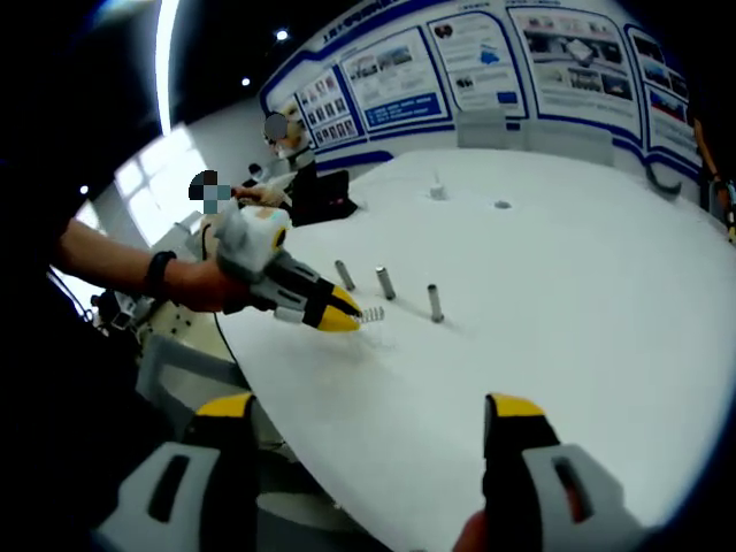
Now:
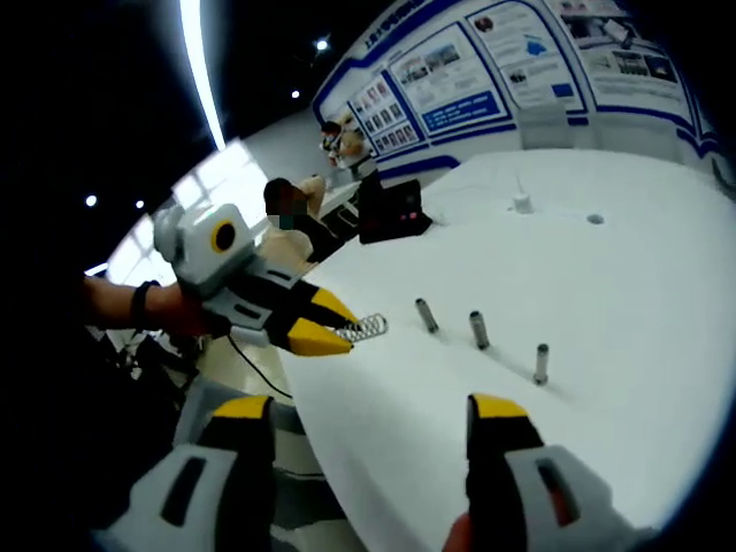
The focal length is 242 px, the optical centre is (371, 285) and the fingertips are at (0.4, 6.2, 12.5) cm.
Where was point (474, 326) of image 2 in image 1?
[381, 280]
